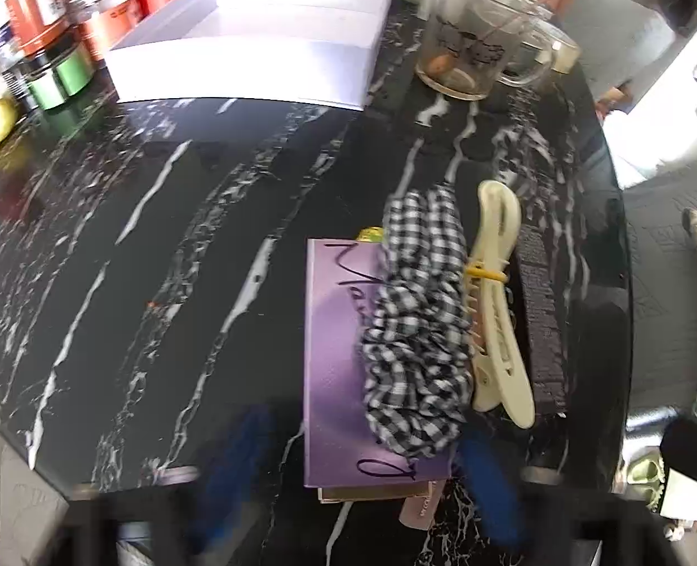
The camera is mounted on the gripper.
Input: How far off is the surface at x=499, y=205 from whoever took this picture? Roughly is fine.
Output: 0.13 m
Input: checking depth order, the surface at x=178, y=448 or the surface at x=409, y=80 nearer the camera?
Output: The surface at x=178, y=448
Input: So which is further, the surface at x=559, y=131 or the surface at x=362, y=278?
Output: The surface at x=559, y=131
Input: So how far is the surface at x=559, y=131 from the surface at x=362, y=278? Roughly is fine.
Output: 0.31 m
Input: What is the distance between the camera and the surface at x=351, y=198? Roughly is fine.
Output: 0.21 m
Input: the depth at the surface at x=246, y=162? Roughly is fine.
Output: 0.21 m
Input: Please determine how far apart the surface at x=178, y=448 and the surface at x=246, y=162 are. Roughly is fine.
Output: 0.18 m
